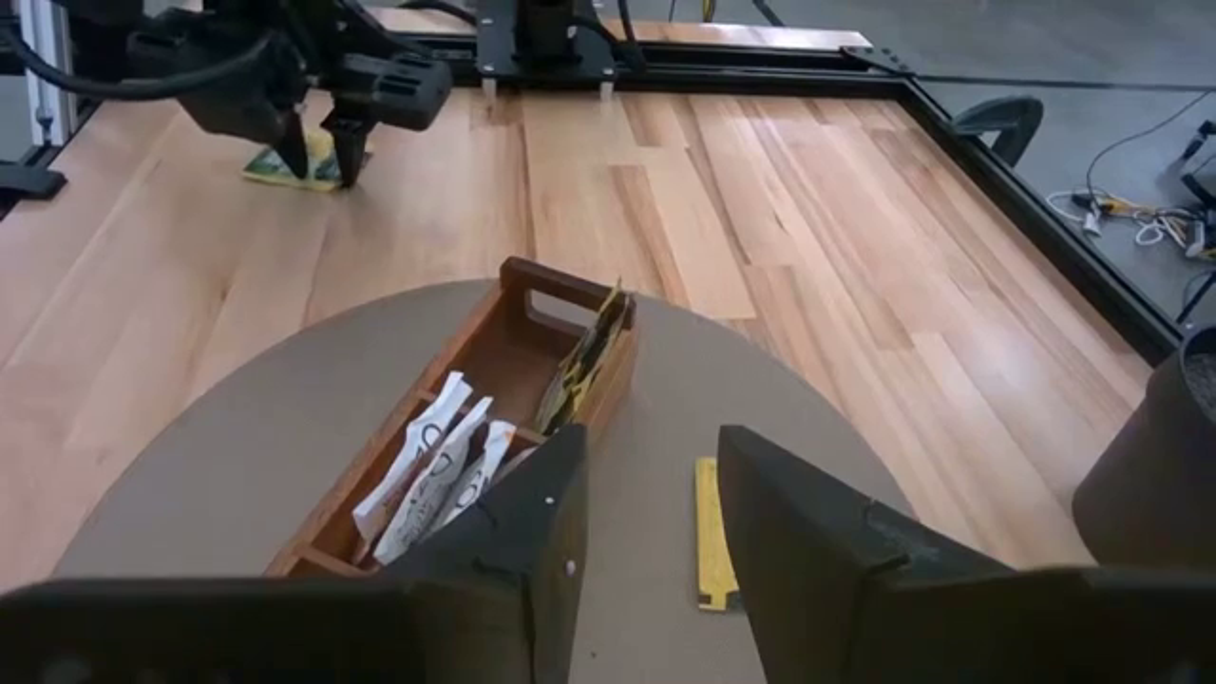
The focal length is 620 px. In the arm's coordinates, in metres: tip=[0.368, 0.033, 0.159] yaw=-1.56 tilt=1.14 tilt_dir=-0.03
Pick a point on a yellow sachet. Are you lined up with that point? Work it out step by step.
Yellow sachet: pixel (709, 536)
Where the gripper would land if lowered straight down: below the picture
Error right in the picture: about 0.052 m
Error up in the picture: about 0.071 m
Picture right, in the arm's axes = (cos(yaw), sin(yaw)) = (cos(-1.56), sin(-1.56)) = (0.011, -1.000)
Picture up, in the arm's axes = (-sin(yaw), cos(yaw)) = (1.000, 0.011)
Move = error right * picture right + error up * picture up = 0.052 * (0.011, -1.000) + 0.071 * (1.000, 0.011) = (0.072, -0.051) m
Goal = tip + move = (0.368, 0.033) + (0.072, -0.051) = (0.440, -0.018) m
Distance to move = sqrt(0.072^2 + (-0.051)^2) = 0.088 m
Lined up (within 0.02 m)? 0.088 >= 0.02, so no
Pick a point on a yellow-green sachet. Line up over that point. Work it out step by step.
Yellow-green sachet: pixel (266, 171)
Where the gripper would land if lowered straight down: below the picture
Error right in the picture: about -0.242 m
Error up in the picture: about 0.337 m
Picture right, in the arm's axes = (cos(yaw), sin(yaw)) = (cos(-1.56), sin(-1.56)) = (0.011, -1.000)
Picture up, in the arm's axes = (-sin(yaw), cos(yaw)) = (1.000, 0.011)
Move = error right * picture right + error up * picture up = -0.242 * (0.011, -1.000) + 0.337 * (1.000, 0.011) = (0.334, 0.246) m
Goal = tip + move = (0.368, 0.033) + (0.334, 0.246) = (0.702, 0.279) m
Distance to move = sqrt(0.334^2 + 0.246^2) = 0.415 m
Lined up to begin with (within 0.02 m)? 0.415 >= 0.02, so no
